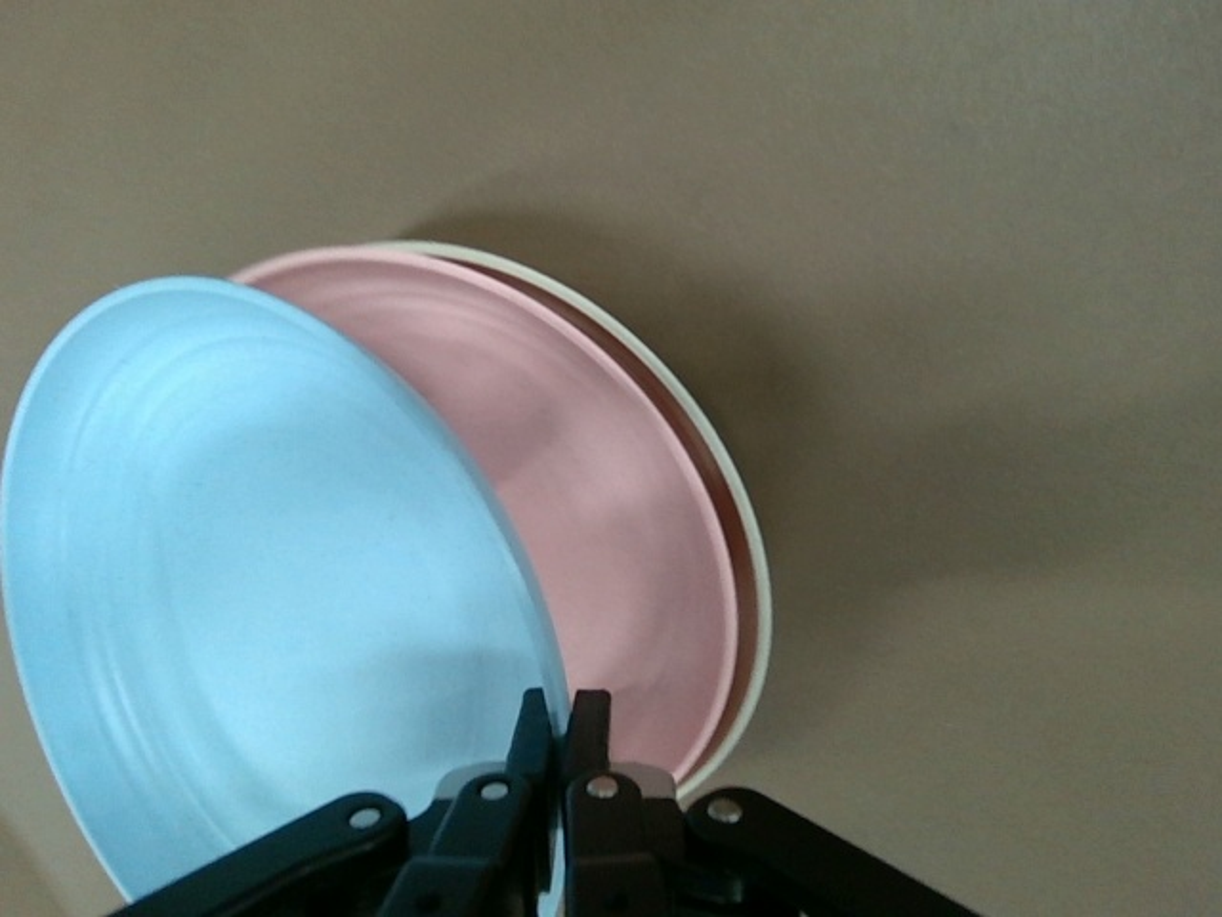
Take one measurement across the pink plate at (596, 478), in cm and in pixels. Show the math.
Real size ≈ 16.0 cm
Edge pixels: (373, 249), (728, 698)
Size in pixels = √((728 − 373)² + (698 − 249)²) = 572 px
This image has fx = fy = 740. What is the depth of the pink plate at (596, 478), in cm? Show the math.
Depth = focal length × real size ÷ size in pixels = 740 × 16.0 ÷ 572 = 20.7 cm
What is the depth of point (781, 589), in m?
0.215
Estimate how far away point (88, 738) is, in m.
0.221
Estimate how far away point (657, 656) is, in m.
0.220
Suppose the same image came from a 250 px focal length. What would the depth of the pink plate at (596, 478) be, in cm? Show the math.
Depth = focal length × real size ÷ size in pixels = 250 × 16.0 ÷ 572 = 7.0 cm
